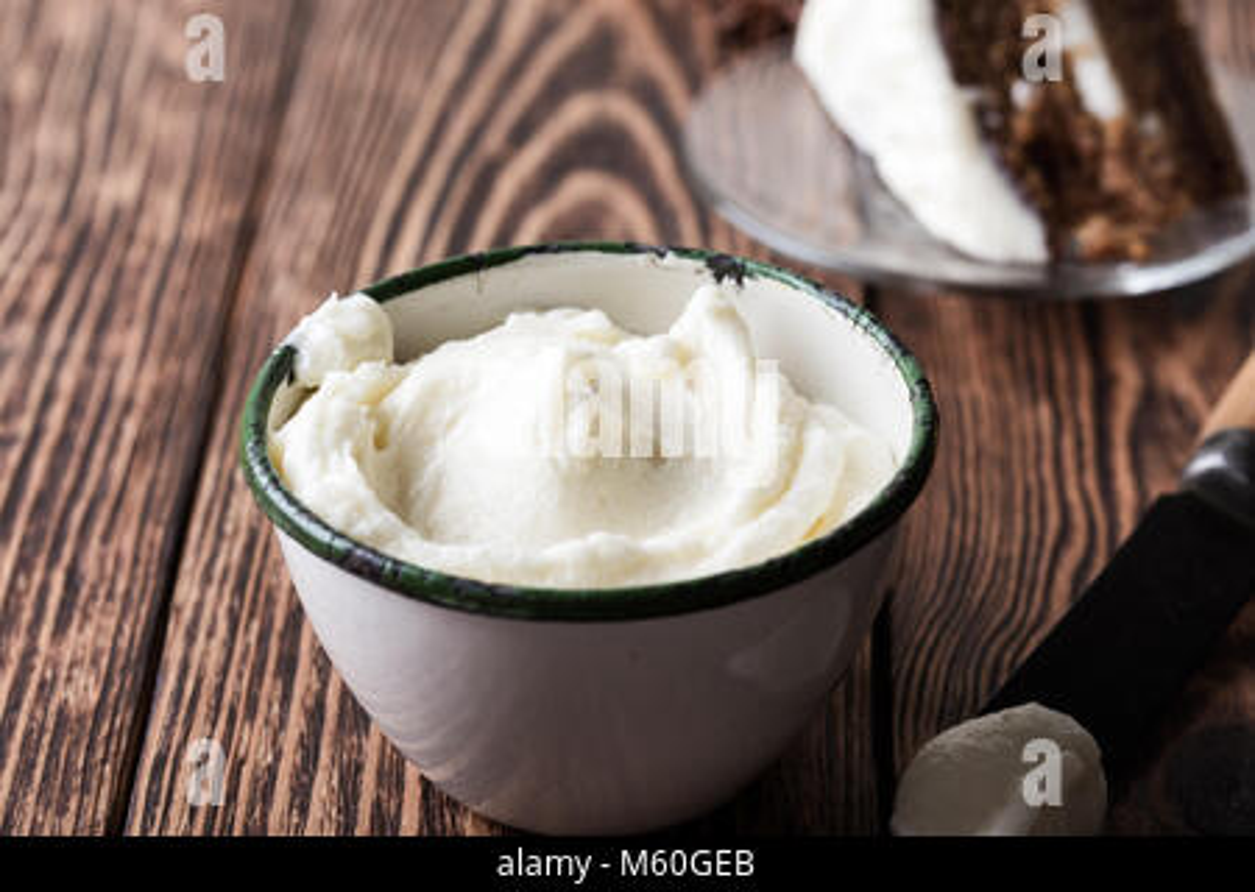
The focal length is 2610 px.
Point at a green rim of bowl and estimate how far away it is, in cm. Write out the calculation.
Location: (592, 600)
Opposite edges: (252, 489), (932, 455)
Apparent size = √((932 - 252)² + (489 - 455)²) = 681 px
Actual size ≈ 11.4 cm
Distance from the camera = focal length × actual size / apparent size = 2610 × 11.4 / 681 = 43.7 cm
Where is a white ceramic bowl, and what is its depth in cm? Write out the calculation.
Location: (606, 650)
Opposite edges: (400, 745), (891, 338)
Apparent size = √((891 - 400)² + (745 - 338)²) = 638 px
Actual size ≈ 11.2 cm
Distance from the camera = focal length × actual size / apparent size = 2610 × 11.2 / 638 = 45.8 cm
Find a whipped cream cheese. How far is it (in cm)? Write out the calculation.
Location: (567, 447)
Opposite edges: (277, 430), (891, 469)
Apparent size = √((891 - 277)² + (469 - 430)²) = 615 px
Actual size ≈ 11.1 cm
Distance from the camera = focal length × actual size / apparent size = 2610 × 11.1 / 615 = 47.1 cm
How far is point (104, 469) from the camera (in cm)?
59.5
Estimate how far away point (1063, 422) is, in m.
0.62
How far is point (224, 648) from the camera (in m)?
0.54
